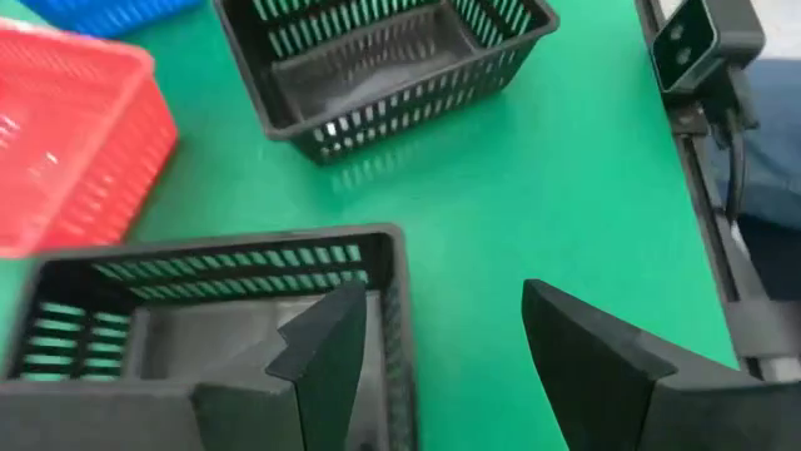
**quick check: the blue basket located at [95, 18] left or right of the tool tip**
Left

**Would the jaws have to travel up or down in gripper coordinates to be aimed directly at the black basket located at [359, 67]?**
Up

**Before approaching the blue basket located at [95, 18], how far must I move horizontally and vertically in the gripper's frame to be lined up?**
21.4 cm to the left, 9.6 cm up

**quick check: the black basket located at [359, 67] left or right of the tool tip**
Left

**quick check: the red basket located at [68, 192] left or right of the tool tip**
Left

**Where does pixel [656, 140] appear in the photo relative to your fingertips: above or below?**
Above

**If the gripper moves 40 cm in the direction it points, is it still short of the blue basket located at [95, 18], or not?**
No

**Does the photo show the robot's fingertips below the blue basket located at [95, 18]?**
Yes

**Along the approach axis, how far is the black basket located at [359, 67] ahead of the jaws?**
18.9 cm

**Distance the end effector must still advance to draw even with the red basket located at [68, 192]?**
7.8 cm

